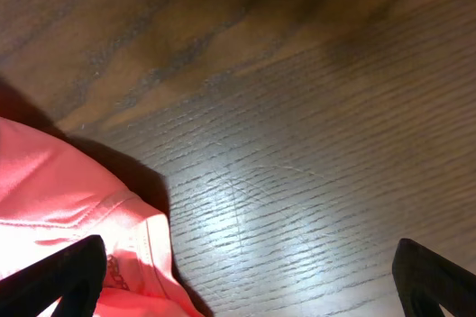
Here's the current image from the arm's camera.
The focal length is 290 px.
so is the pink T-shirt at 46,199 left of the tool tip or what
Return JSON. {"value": true}
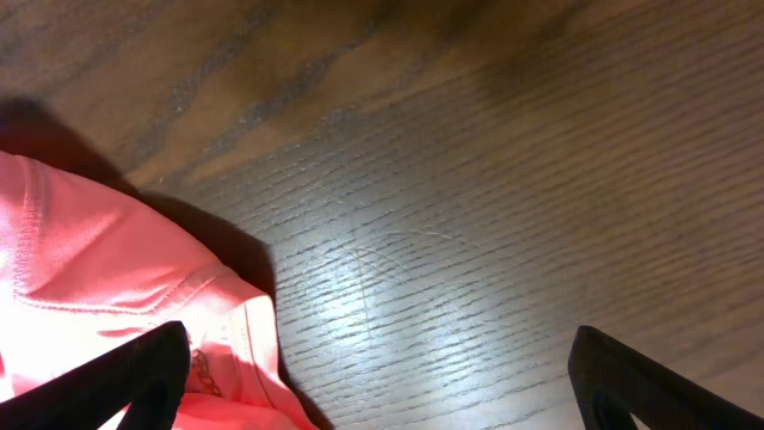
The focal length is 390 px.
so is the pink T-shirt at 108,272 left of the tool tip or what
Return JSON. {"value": true}
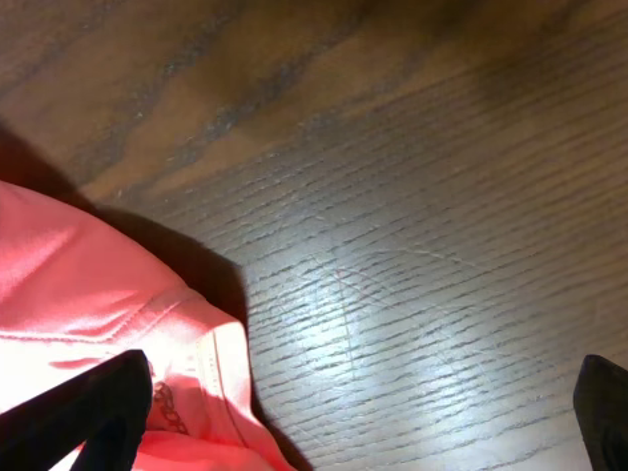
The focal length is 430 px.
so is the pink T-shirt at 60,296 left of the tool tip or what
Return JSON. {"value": true}
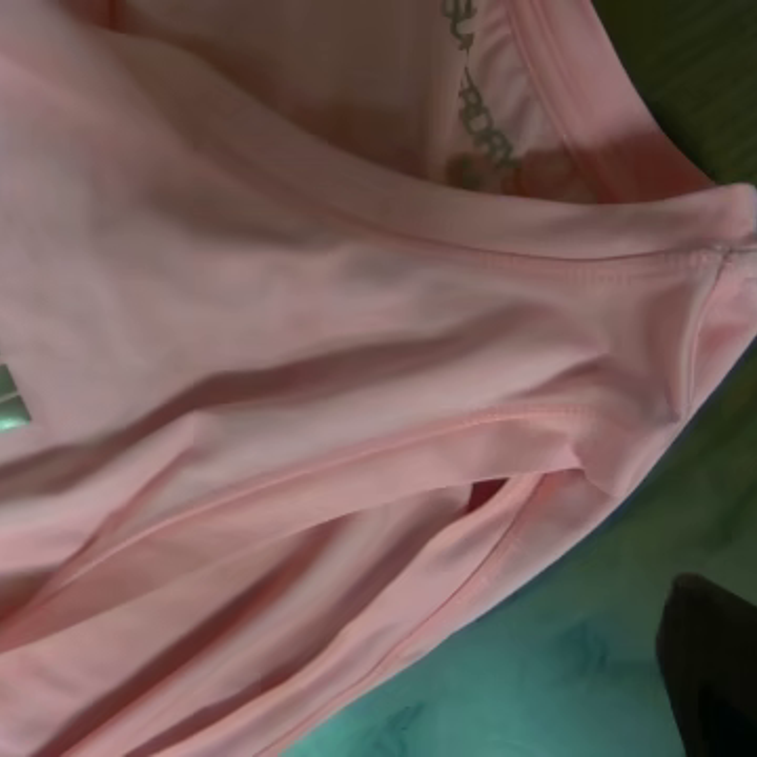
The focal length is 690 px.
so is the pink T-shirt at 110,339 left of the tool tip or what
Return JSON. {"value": true}
